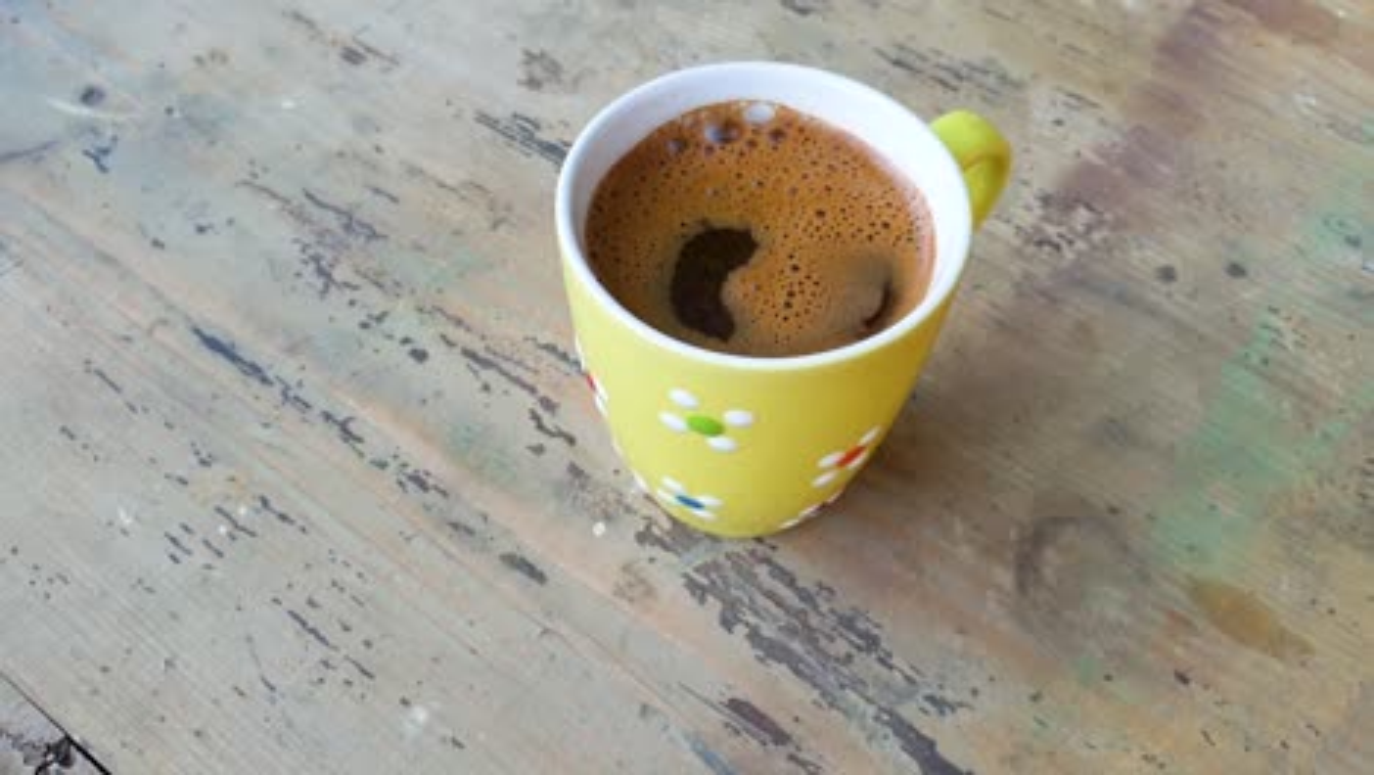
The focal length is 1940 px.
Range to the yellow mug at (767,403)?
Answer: Maybe 36.9 cm.
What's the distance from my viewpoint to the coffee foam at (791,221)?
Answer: It's roughly 41.2 cm from the lens.
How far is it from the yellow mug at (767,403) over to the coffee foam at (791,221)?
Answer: About 5.7 cm, straight-line.
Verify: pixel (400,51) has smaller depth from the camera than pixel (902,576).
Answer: no
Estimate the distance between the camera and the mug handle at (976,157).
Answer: It's 39.2 cm away.
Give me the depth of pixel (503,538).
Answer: 42.6 cm or so.
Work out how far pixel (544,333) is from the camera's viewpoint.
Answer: About 46.0 cm from the camera.
